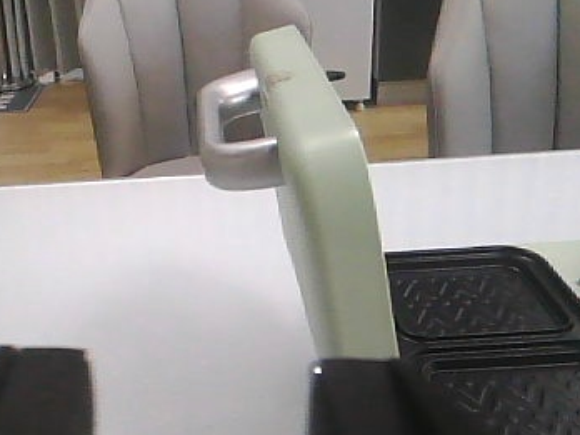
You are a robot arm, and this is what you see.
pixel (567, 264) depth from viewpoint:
609 millimeters
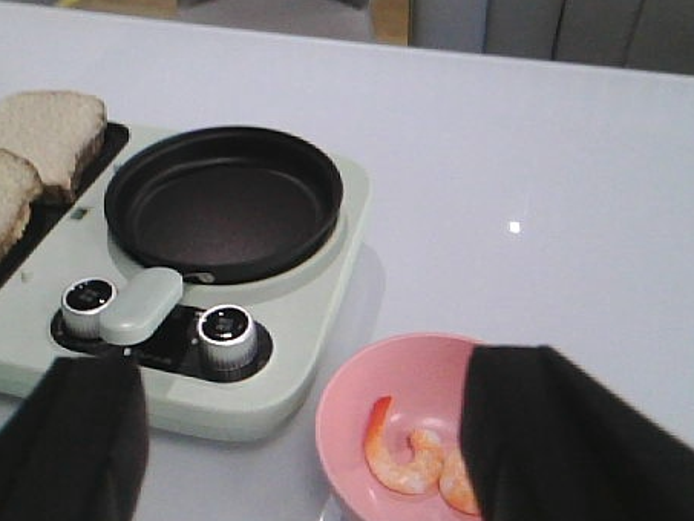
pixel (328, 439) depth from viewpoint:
392 millimeters
